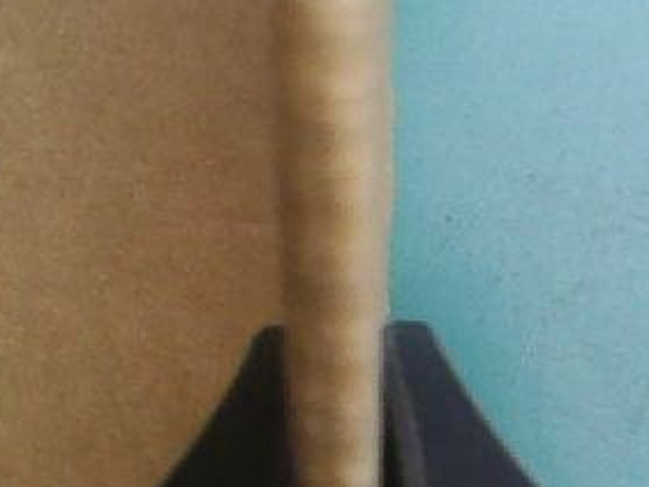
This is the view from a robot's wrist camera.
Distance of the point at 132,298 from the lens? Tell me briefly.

Its depth is about 16.9 centimeters.

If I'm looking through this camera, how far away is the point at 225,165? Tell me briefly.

15.9 centimeters or so.

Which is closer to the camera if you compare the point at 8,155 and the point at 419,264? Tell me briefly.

It looks like the point at 8,155 is nearer.

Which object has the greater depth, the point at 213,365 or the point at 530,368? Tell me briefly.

The point at 530,368 is further.

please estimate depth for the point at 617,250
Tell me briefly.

Looks like 40.1 centimeters.

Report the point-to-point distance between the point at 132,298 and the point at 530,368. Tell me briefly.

Estimated: 25.0 centimeters.

